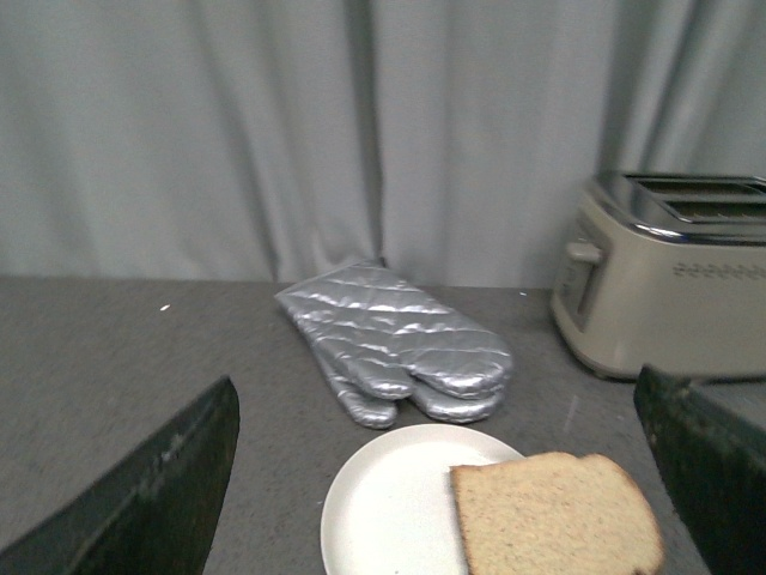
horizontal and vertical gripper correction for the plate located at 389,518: left: 0.004 m and down: 0.277 m
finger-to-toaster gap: 0.420 m
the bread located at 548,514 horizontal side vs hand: right
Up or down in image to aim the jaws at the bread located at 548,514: down
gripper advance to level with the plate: 0.161 m
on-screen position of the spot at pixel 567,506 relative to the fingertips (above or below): below
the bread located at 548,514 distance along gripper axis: 0.149 m
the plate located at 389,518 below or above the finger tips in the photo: below
